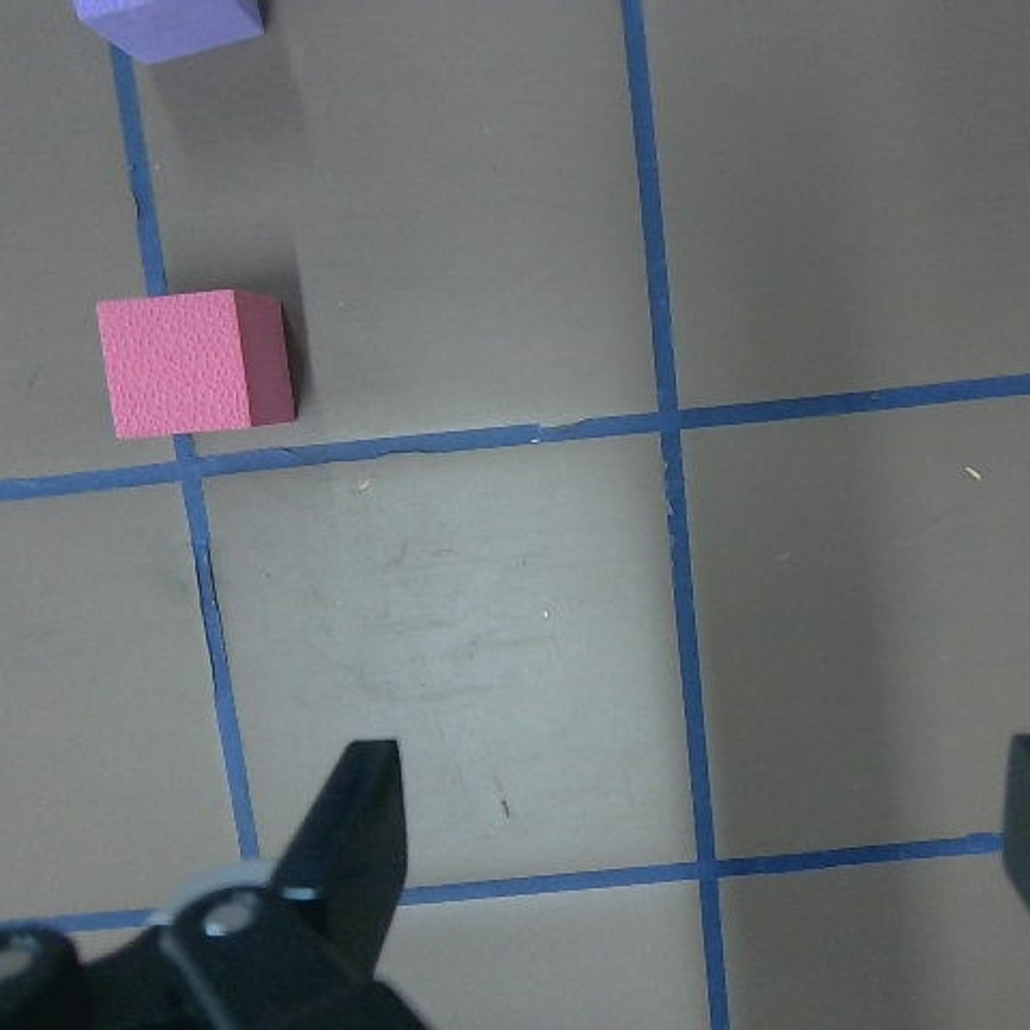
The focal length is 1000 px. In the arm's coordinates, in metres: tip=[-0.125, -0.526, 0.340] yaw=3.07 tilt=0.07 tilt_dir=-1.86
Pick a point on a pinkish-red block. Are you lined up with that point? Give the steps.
Pinkish-red block: at (196, 363)
Spot straight below the gripper: (660, 494)
Error right in the picture: about -0.199 m
Error up in the picture: about 0.067 m
Picture right, in the arm's axes = (cos(yaw), sin(yaw)) = (cos(3.07), sin(3.07)) = (-0.997, 0.072)
Picture up, in the arm's axes = (-sin(yaw), cos(yaw)) = (-0.072, -0.997)
Move = error right * picture right + error up * picture up = -0.199 * (-0.997, 0.072) + 0.067 * (-0.072, -0.997) = (0.194, -0.081) m
Target = tip + move = (-0.125, -0.526) + (0.194, -0.081) = (0.069, -0.607) m
Length of the move = sqrt(0.194^2 + (-0.081)^2) = 0.210 m
Lined up (within 0.02 m)? 0.210 >= 0.02, so no
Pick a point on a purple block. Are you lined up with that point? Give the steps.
Purple block: at (153, 41)
Spot straight below the gripper: (660, 494)
Error right in the picture: about -0.224 m
Error up in the picture: about 0.210 m
Picture right, in the arm's axes = (cos(yaw), sin(yaw)) = (cos(3.07), sin(3.07)) = (-0.997, 0.072)
Picture up, in the arm's axes = (-sin(yaw), cos(yaw)) = (-0.072, -0.997)
Move = error right * picture right + error up * picture up = -0.224 * (-0.997, 0.072) + 0.210 * (-0.072, -0.997) = (0.208, -0.225) m
Target = tip + move = (-0.125, -0.526) + (0.208, -0.225) = (0.083, -0.751) m
Length of the move = sqrt(0.208^2 + (-0.225)^2) = 0.306 m
Lined up (within 0.02 m)? 0.306 >= 0.02, so no
